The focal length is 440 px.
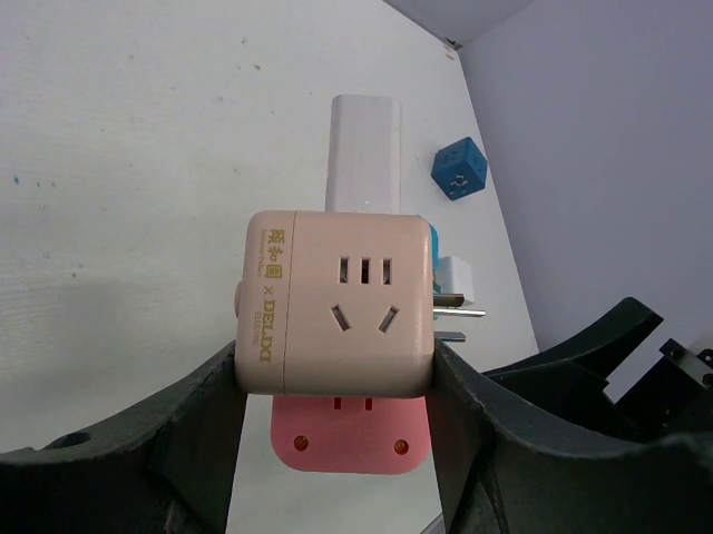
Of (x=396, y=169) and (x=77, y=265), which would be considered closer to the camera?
(x=396, y=169)

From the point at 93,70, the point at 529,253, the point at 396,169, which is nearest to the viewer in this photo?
the point at 396,169

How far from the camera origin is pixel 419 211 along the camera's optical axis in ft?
1.943

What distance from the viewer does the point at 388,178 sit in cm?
15.7

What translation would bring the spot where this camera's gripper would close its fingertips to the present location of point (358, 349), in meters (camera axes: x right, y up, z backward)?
(0.007, 0.003, 0.029)

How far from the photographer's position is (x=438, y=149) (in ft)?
2.236

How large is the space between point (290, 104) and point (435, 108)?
0.341 metres

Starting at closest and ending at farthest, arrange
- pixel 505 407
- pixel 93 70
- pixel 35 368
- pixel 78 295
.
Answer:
pixel 505 407
pixel 35 368
pixel 78 295
pixel 93 70

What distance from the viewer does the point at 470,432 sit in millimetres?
84

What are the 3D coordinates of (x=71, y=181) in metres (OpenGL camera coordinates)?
(-0.186, 0.057, -0.274)

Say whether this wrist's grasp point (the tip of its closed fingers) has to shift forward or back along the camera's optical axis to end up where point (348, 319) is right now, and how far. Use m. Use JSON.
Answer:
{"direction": "back", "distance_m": 0.027}

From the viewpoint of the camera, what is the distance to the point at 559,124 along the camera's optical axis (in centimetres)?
80.3

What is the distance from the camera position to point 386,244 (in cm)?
12.8

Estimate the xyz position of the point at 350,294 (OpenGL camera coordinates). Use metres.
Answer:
(-0.004, -0.007, -0.123)

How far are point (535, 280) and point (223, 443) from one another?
2.708 feet

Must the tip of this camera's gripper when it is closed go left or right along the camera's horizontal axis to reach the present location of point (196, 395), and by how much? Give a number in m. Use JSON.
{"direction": "left", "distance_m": 0.029}

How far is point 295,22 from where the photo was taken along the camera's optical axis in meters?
0.489

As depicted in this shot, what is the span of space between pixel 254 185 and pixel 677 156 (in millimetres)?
689

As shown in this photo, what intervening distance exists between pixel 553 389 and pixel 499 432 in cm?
17.5

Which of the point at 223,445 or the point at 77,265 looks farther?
the point at 77,265

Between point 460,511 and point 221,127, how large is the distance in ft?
1.185

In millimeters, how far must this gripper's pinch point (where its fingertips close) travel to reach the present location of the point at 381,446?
42

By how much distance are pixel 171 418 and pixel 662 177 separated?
0.841 meters

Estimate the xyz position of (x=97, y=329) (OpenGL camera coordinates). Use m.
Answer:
(-0.164, -0.036, -0.264)

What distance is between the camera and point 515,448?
0.202 feet

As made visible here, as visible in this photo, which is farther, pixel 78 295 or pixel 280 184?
pixel 280 184

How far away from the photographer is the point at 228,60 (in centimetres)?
40.0
